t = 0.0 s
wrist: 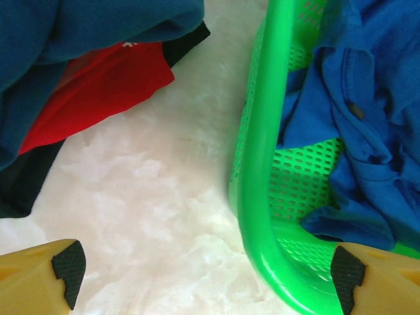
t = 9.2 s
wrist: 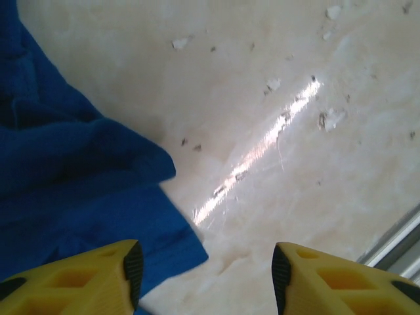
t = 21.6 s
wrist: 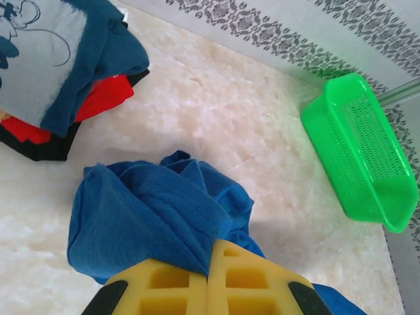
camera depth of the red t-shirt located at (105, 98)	0.338 meters
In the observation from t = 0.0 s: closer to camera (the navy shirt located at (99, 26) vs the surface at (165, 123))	The navy shirt located at (99, 26)
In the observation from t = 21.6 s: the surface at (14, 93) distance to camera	0.241 meters
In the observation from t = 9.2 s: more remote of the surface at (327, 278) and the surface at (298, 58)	The surface at (298, 58)
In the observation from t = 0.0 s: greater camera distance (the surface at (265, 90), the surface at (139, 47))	The surface at (139, 47)
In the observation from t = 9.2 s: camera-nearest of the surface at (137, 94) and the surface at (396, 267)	The surface at (137, 94)
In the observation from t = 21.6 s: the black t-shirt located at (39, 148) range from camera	0.289 meters
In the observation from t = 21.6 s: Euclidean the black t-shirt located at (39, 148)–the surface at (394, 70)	0.837 meters
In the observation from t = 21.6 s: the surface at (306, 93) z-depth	0.696 meters
